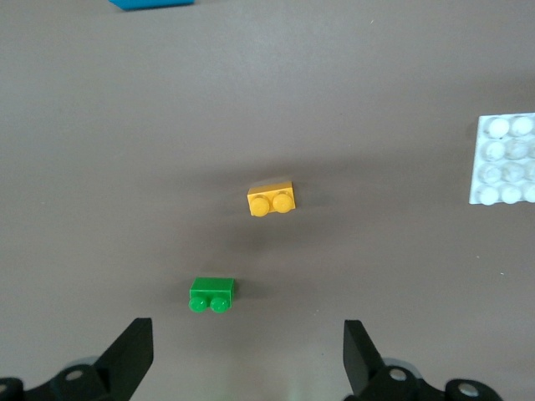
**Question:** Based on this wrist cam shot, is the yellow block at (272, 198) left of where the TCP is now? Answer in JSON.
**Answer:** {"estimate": false}

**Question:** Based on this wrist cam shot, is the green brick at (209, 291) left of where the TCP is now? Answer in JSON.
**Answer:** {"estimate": true}

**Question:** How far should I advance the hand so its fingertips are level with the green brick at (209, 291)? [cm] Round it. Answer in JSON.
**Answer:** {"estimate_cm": 32}

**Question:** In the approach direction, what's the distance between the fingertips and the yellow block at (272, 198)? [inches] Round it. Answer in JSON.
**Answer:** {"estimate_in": 11}

